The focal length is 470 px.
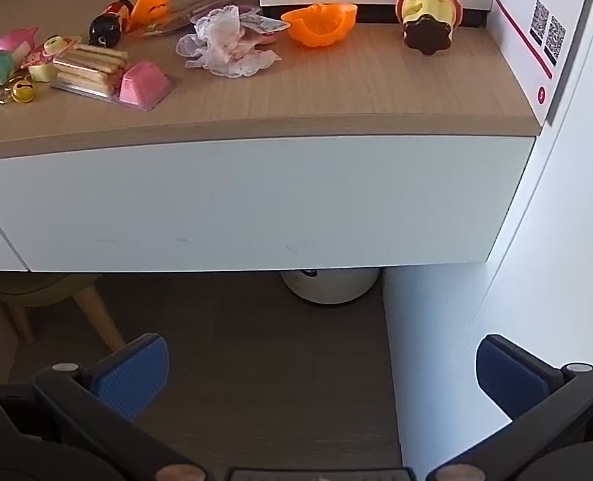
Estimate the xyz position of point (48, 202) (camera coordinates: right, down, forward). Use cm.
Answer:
(-21.4, -3.2, 37.8)

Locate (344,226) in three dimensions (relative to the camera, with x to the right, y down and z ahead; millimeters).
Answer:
(39, -12, 401)

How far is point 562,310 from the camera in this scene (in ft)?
0.994

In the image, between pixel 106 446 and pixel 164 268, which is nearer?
pixel 106 446

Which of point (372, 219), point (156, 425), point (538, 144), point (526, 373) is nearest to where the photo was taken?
point (526, 373)

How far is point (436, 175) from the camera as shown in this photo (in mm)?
355

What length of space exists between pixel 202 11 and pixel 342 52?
142mm

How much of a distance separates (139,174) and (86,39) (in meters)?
0.188

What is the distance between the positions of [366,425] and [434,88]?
0.767 metres

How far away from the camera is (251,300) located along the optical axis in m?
1.105

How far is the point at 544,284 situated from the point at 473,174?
10.1 cm

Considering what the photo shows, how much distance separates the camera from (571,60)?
259mm

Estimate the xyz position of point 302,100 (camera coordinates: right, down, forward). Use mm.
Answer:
(3, -96, 327)

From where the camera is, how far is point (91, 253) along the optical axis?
43.3 cm

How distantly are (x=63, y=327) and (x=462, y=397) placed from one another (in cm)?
94.6

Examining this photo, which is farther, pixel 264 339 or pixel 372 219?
pixel 264 339

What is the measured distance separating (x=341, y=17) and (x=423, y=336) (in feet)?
1.686

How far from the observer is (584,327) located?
0.271m

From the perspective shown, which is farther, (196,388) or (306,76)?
(196,388)

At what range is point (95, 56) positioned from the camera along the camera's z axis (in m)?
0.346

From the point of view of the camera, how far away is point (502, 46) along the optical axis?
0.360 meters

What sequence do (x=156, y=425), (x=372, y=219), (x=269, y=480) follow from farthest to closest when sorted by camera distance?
1. (x=156, y=425)
2. (x=372, y=219)
3. (x=269, y=480)

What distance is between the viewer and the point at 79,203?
379 mm
